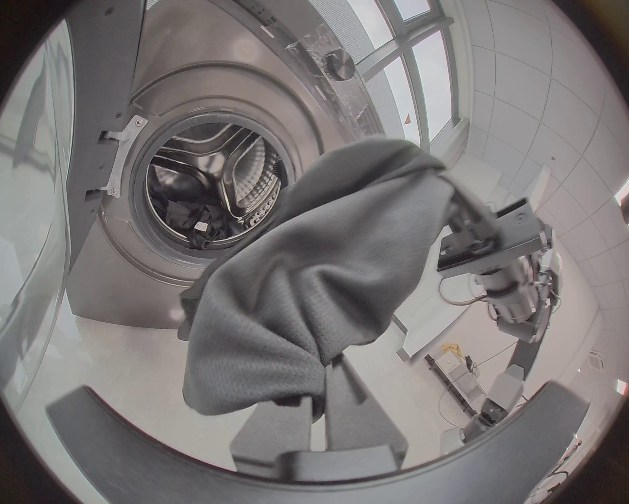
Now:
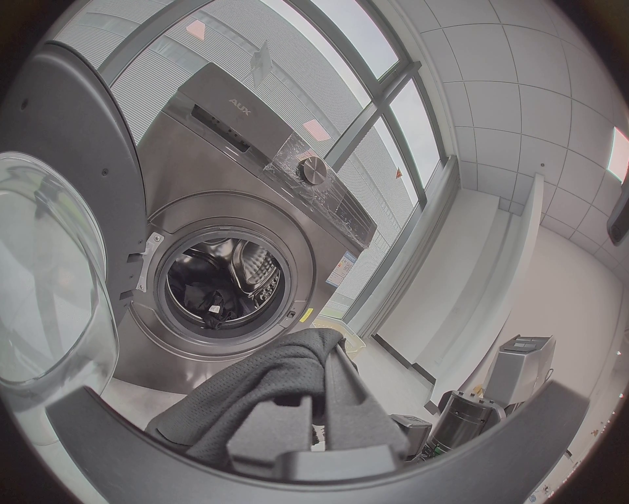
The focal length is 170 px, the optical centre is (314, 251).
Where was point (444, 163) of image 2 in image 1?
[455, 124]
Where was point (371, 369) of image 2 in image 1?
hidden
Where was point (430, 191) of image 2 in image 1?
[435, 147]
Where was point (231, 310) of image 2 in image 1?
[220, 229]
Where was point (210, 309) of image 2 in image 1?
[196, 226]
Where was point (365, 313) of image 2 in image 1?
hidden
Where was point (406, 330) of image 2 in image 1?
hidden
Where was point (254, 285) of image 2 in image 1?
[244, 210]
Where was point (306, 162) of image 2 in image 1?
[334, 54]
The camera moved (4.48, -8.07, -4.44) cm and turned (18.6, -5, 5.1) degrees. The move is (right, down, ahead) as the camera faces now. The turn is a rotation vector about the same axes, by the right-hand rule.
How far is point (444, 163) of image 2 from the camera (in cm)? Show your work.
In image 1: (455, 124)
Lens distortion: too large to triangulate
Estimated depth: about 195.5 cm
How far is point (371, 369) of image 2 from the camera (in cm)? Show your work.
In image 1: hidden, so can't triangulate
Estimated depth: about 136.4 cm
